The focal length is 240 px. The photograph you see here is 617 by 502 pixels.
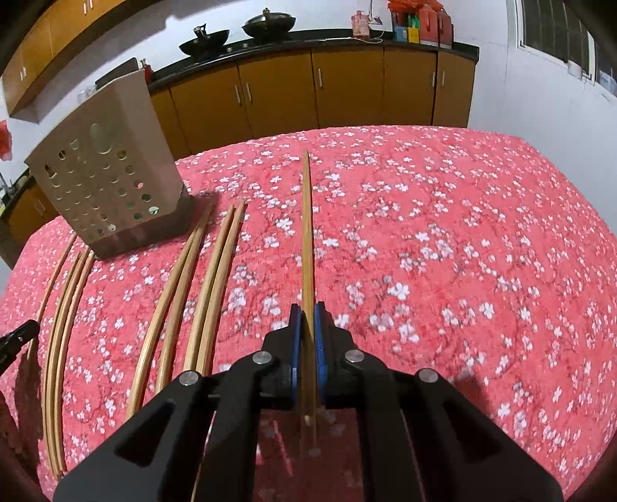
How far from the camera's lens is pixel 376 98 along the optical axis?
1143 millimetres

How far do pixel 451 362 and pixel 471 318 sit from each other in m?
0.03

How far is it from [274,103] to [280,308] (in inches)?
49.87

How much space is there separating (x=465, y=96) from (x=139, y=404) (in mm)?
1974

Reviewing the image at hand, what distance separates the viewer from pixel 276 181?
22.5 centimetres

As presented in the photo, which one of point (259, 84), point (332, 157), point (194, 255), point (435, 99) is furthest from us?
point (435, 99)

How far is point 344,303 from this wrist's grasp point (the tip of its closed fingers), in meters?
0.02

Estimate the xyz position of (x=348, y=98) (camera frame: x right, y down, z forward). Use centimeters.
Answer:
(22.3, -85.5, 113.1)

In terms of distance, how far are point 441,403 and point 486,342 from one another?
0.08 metres

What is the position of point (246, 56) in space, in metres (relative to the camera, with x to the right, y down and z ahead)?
(-0.304, -0.956, 0.856)

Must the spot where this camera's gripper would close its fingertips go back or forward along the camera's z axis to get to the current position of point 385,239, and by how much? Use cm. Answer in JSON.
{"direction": "forward", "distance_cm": 3.3}

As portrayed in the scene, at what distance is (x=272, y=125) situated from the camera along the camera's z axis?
3.891 feet

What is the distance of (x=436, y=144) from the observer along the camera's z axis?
0.26 meters

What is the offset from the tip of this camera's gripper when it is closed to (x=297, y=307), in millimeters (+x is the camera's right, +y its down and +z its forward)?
(-7, -9, -15)

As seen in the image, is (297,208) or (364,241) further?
(297,208)

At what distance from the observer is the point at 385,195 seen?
0.20 metres

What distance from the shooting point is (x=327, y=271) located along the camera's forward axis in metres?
0.15

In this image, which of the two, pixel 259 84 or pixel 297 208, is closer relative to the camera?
pixel 297 208

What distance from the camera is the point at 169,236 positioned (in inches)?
7.39

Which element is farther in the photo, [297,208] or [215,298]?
[297,208]

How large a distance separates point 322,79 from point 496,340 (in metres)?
1.33

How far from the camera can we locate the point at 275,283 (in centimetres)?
14.7

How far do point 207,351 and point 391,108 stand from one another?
153.2 centimetres

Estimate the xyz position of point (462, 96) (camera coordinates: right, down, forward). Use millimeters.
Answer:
(1068, -1070, 1126)

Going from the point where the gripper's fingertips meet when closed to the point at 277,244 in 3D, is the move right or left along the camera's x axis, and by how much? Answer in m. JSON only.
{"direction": "left", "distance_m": 0.023}

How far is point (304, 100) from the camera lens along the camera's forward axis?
110.6 centimetres

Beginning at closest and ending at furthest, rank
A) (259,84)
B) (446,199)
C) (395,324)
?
(395,324) < (446,199) < (259,84)
